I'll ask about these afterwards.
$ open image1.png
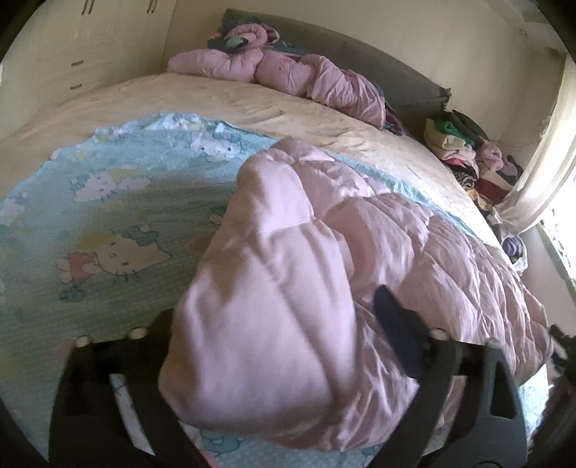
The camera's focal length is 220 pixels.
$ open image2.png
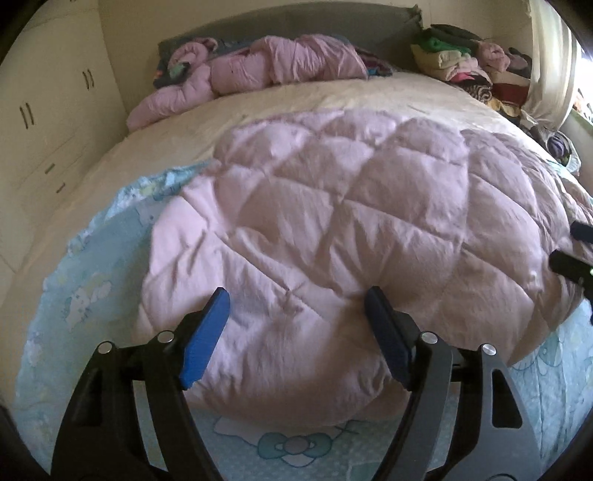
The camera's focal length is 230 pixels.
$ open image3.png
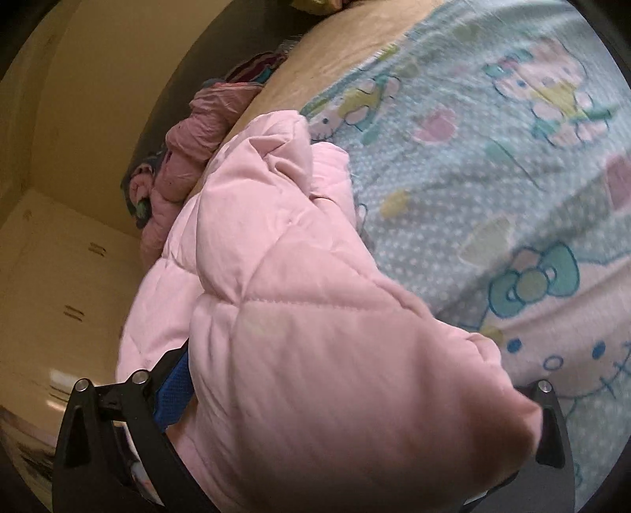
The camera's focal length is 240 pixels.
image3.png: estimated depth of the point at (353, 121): 0.223 m
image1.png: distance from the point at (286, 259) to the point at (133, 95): 0.868 m
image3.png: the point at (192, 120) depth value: 0.916 m
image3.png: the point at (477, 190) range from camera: 0.113 m
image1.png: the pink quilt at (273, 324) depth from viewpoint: 0.076 m
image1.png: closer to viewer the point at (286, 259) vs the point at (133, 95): The point at (286, 259)
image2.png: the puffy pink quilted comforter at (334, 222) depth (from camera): 0.128 m
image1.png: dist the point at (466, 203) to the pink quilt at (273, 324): 1.064 m
